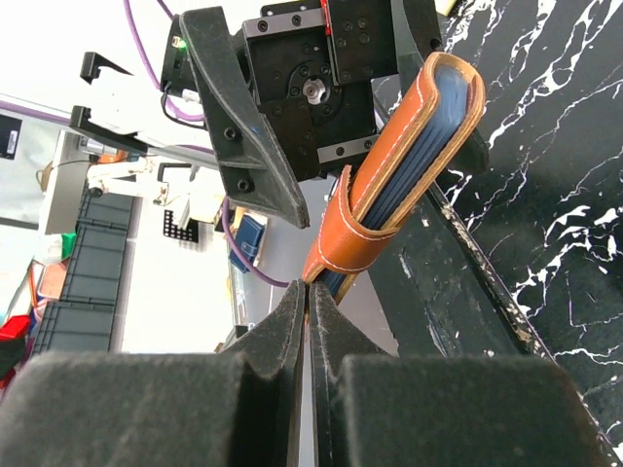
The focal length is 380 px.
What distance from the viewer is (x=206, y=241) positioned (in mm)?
3000

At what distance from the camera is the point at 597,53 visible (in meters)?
0.281

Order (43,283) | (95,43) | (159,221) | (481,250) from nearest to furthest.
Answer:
(481,250)
(95,43)
(43,283)
(159,221)

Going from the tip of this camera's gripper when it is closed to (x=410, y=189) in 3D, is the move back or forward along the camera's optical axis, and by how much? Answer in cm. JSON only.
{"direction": "back", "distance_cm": 3.9}

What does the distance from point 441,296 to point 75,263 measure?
2509 millimetres

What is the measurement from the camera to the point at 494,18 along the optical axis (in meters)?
0.371

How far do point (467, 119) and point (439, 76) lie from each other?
0.048 feet

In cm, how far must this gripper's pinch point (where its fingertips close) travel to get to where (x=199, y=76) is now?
12.7

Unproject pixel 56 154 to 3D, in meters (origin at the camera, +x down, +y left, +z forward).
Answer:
(-0.183, 0.560, 0.829)

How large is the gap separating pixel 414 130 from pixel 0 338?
7.978 feet

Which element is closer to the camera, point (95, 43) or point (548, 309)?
point (548, 309)

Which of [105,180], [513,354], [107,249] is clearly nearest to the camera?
[513,354]

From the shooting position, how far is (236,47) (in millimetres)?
221

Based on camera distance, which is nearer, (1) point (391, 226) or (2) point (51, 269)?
(1) point (391, 226)

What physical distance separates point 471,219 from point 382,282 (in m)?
0.134

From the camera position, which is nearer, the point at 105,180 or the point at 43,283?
the point at 105,180

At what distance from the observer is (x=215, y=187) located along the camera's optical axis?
1.044 m

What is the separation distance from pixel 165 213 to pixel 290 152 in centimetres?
295.9

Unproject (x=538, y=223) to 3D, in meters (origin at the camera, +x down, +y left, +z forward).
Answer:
(-0.011, -0.177, 0.296)

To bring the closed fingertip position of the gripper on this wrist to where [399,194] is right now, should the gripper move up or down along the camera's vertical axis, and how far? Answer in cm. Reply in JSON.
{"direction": "up", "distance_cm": 3.2}

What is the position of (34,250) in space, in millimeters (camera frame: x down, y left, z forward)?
(80, 1700, 2312)

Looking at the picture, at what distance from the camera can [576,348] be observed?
25.6 centimetres

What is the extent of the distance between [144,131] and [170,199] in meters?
0.984

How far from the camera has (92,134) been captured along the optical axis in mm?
446

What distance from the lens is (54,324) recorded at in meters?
2.032

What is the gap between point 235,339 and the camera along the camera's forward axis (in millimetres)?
790

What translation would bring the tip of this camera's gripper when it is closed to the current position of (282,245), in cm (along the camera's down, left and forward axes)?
(-0.4, 5.3, 56.9)
